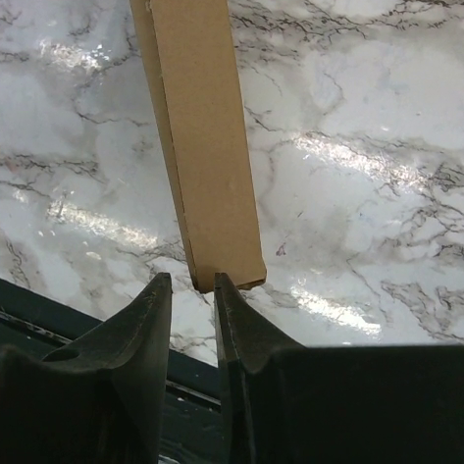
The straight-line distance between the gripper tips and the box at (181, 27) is 9 centimeters.
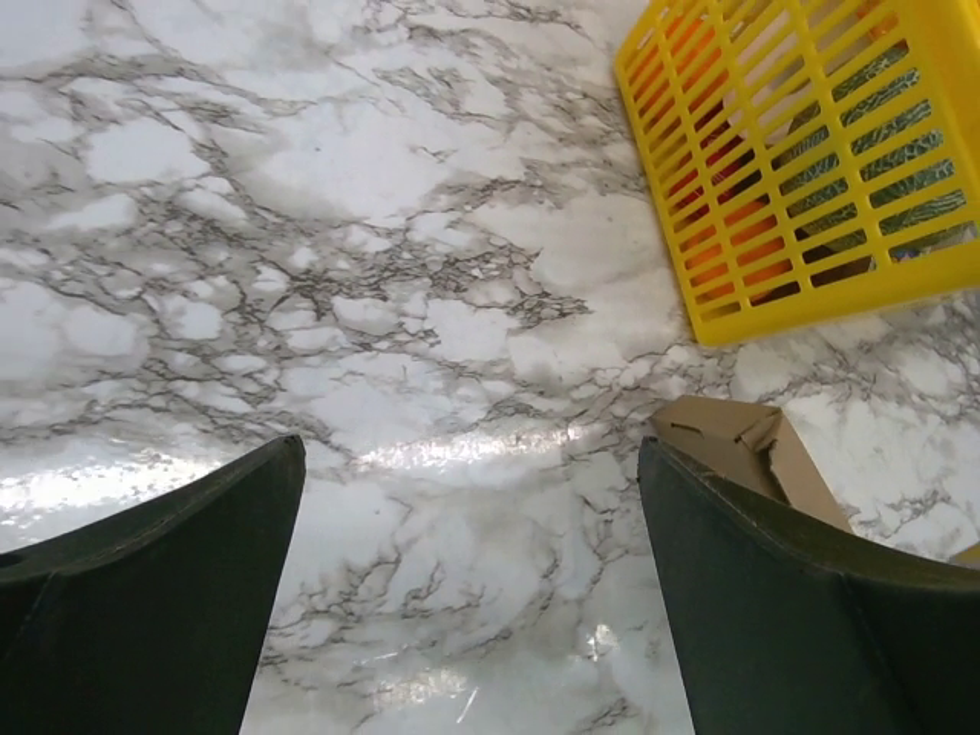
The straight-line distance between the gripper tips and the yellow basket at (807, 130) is 31 centimeters.
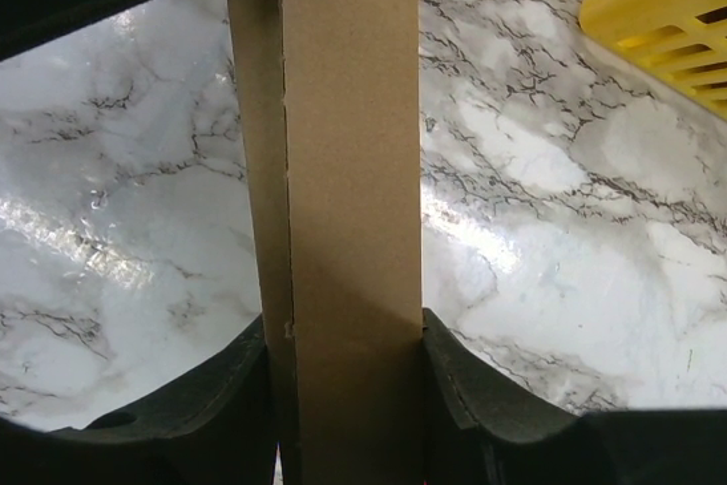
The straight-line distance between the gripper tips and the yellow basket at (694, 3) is 16 centimeters.
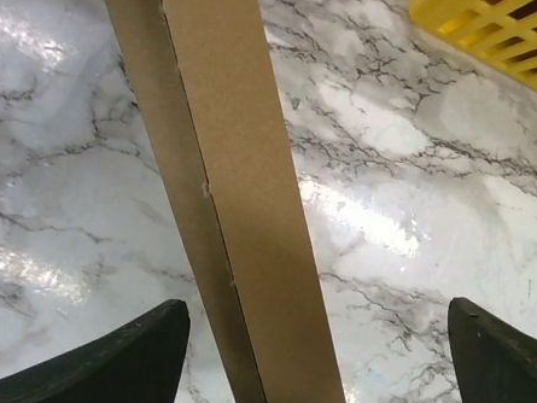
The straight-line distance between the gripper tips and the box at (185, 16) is 9 centimeters.
